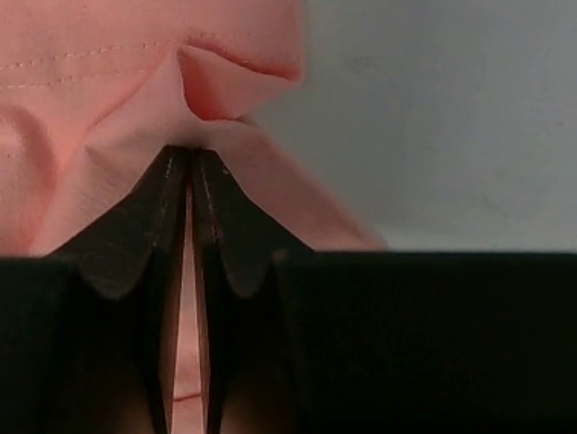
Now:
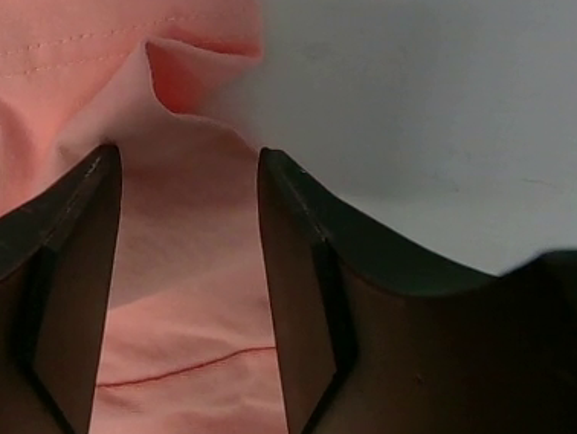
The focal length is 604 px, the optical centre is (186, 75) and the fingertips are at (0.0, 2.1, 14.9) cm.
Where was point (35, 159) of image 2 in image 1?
[58, 170]
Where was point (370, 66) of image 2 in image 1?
[415, 84]
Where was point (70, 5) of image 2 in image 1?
[102, 14]
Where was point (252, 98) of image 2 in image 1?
[289, 120]
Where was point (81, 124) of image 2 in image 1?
[108, 135]
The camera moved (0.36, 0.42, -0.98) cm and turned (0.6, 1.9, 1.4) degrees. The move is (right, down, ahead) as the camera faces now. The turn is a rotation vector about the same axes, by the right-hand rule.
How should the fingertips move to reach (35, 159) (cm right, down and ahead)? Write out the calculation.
Match in image 1: (58, 170)
Lens distortion: small
With the camera's turn undone = (58, 170) rotated by (-0.6, -1.9, -1.4) degrees = (39, 181)
Disparity in y = 181 - 159 = 22 px
Pixels from centre = 181 - 75 = 106 px
Depth = (focal length * move down - pixels from centre * move ahead) / disparity = (604 * 0.42 - 106 * (-0.98)) / 22 = (253.68 - (-103.88)) / 22 = 357.56 / 22 = 16.3 cm
Right of the camera = (x - centre x) * depth / focal length = (35 - 186) * 16.3 / 604 = -4.1 cm
Down from the camera = (y - centre y) * depth / focal length = (159 - 75) * 16.3 / 604 = 2.3 cm
From the fingertips = (right, down, depth) - fingertips = (-4.1, 2.3, 16.3) - (0.0, 2.1, 14.9) = (-4.1, 0.2, 1.4) cm
Between the fingers? maybe
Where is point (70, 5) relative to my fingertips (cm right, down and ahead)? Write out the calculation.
Match in image 1: (102, 14)
Lens distortion: small, but the parallax is too slight for a reliable depth
Depth by eye ≈ 14.8 cm
Right of the camera = (x - centre x) * depth / focal length = (70 - 186) * 14.8 / 604 = -2.8 cm
Down from the camera = (y - centre y) * depth / focal length = (5 - 75) * 14.8 / 604 = -1.7 cm
From the fingertips = (right, down, depth) - fingertips = (-2.8, -1.7, 14.8) - (0.0, 2.1, 14.9) = (-2.8, -3.8, -0.1) cm
Between the fingers? no
